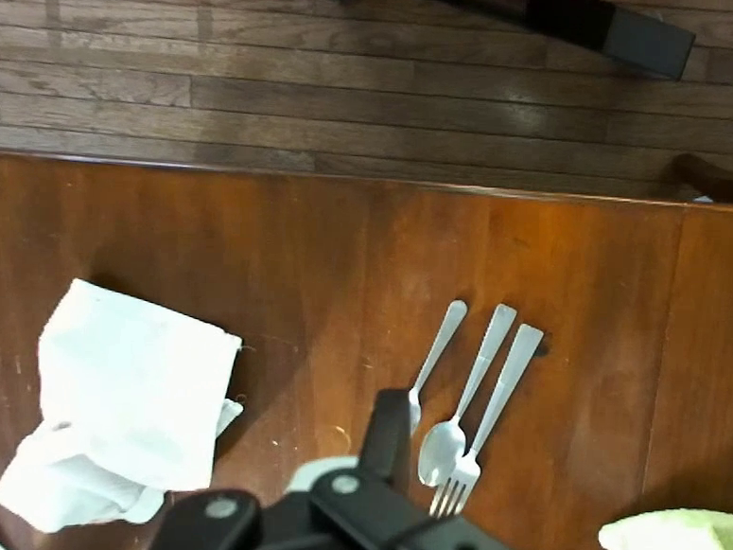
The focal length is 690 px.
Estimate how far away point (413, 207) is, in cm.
52.8
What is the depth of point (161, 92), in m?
1.277
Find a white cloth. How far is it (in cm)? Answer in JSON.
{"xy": [137, 410], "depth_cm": 55.0}
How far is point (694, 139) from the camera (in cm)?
124.4
